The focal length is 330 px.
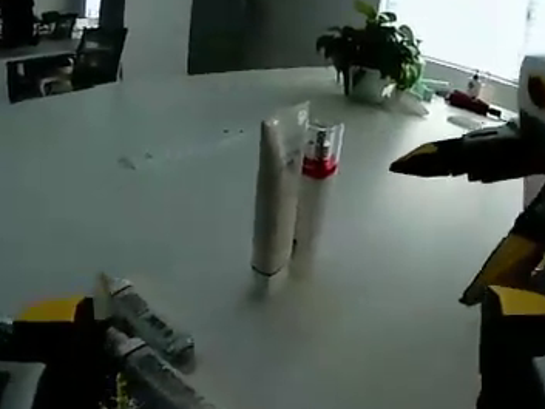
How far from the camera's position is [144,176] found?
0.490 meters

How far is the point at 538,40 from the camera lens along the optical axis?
59.35 inches

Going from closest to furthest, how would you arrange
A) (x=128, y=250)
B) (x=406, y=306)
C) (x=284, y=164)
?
1. (x=284, y=164)
2. (x=406, y=306)
3. (x=128, y=250)

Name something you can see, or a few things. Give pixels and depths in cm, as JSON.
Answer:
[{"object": "tall white tube", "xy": [274, 195], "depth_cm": 25.5}, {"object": "potted plant", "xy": [375, 56], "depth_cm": 98.3}, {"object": "white table", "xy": [22, 193], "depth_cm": 39.6}, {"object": "red collar", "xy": [320, 167], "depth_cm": 29.5}]

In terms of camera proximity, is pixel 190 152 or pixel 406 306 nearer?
pixel 406 306

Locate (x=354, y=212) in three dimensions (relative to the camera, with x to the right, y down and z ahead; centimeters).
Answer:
(11.9, 1.3, 46.7)

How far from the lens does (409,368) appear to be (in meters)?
0.250

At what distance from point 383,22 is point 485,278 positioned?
114.4 cm

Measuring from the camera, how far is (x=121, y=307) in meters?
0.254

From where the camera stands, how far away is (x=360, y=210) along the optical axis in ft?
1.547

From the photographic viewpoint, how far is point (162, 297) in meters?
0.303

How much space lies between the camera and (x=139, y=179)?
1.581ft

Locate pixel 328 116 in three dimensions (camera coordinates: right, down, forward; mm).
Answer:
(155, -244, 876)

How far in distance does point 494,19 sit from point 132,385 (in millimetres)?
2675

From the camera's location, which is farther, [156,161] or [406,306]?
[156,161]

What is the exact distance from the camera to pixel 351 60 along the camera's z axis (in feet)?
3.329

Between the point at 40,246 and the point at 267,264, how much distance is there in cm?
27.6

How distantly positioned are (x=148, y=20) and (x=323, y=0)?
1590mm
